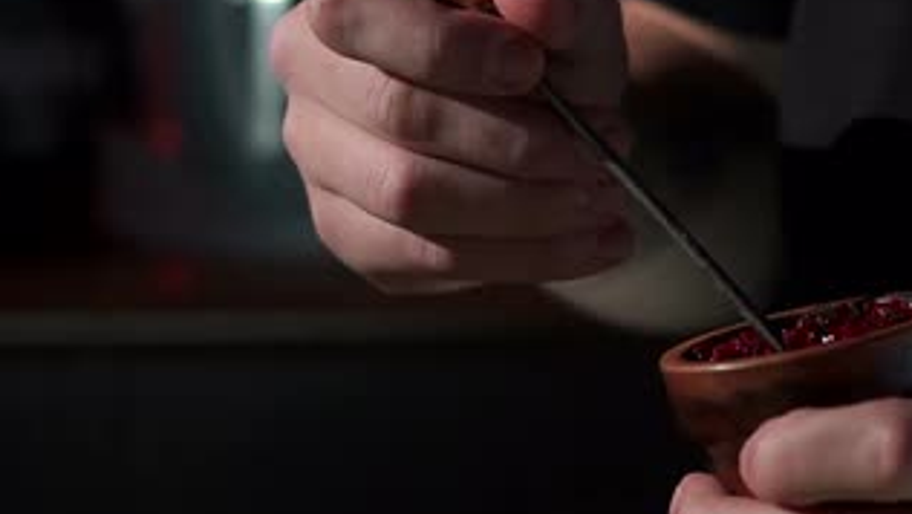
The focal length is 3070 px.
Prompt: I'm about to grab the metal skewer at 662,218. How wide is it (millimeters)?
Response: 4 millimeters

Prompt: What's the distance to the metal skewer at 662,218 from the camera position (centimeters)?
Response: 79.5 centimeters

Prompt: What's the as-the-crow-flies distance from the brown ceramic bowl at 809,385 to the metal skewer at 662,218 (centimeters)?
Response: 7.1 centimeters

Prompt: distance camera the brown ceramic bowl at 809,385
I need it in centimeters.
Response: 75.1 centimeters

